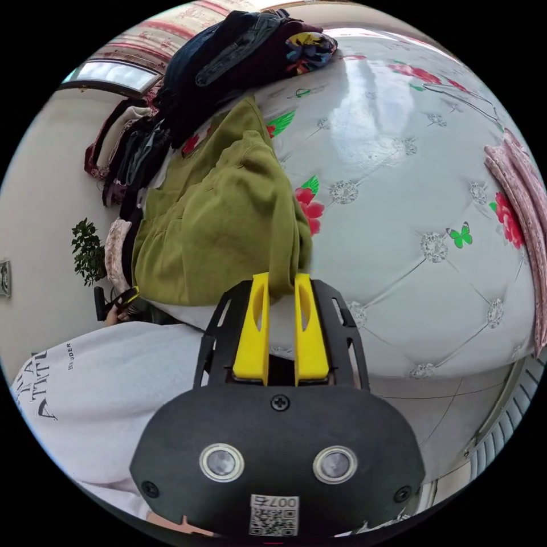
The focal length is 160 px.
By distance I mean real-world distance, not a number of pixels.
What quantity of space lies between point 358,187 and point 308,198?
7.0 cm

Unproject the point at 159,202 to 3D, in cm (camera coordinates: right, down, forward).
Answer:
(-39.3, -26.9, 44.4)

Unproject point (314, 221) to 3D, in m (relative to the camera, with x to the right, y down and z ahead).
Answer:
(0.057, -0.077, 0.201)

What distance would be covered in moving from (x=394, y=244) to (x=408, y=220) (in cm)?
3.7

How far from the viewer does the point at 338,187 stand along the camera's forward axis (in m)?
0.18

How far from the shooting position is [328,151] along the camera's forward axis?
18.8 cm

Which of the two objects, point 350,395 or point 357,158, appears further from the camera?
point 357,158

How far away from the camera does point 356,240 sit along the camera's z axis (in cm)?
17.2

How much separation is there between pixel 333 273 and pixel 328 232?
0.174 ft

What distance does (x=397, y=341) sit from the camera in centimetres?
14.2

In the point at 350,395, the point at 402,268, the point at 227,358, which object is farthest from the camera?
the point at 402,268

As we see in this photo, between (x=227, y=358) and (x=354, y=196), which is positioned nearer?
(x=227, y=358)

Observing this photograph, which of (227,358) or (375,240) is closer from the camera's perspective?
(227,358)

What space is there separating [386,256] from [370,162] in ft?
0.44

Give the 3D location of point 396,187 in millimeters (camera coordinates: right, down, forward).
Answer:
(155, -114, 144)

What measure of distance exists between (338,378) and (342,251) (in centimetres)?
15.6

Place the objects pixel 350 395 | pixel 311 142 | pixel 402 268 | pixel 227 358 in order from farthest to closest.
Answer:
pixel 311 142 → pixel 402 268 → pixel 227 358 → pixel 350 395

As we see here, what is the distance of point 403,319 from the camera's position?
0.14 m

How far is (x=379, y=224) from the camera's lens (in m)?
0.16

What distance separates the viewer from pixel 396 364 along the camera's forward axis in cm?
14.4

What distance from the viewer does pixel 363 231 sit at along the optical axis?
0.17 m

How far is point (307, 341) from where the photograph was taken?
72 millimetres

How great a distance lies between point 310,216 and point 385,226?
9.8 centimetres
